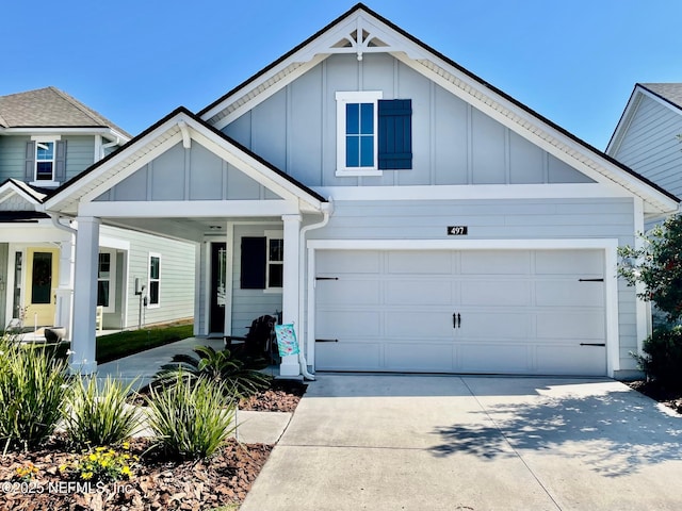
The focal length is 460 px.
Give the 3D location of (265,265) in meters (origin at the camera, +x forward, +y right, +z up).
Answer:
(10.69, -1.73, -0.23)

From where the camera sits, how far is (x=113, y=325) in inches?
559

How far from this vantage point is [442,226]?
8102 mm

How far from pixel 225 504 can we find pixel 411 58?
7324mm

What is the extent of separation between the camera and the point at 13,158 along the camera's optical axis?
14.0 metres

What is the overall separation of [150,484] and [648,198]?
26.9ft

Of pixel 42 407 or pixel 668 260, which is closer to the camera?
pixel 42 407

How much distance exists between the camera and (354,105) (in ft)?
27.6

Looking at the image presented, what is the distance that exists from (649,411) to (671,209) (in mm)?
3636

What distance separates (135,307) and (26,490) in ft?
40.4

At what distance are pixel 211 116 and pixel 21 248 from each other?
27.1ft

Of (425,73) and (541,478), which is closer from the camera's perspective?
(541,478)

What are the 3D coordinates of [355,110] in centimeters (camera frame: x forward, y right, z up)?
(841, 26, 263)

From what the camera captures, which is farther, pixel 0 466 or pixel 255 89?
pixel 255 89

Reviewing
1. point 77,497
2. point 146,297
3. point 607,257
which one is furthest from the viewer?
point 146,297

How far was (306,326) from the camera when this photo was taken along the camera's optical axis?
319 inches

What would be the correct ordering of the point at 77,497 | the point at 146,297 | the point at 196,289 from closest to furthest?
1. the point at 77,497
2. the point at 196,289
3. the point at 146,297

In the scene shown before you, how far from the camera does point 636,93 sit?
1292cm

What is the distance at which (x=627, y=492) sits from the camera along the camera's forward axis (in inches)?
145

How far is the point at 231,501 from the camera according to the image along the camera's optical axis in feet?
11.4

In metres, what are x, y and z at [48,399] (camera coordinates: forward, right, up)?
(4.23, -2.66, -1.31)

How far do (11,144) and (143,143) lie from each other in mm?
9743

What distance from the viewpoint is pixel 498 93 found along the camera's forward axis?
25.7ft
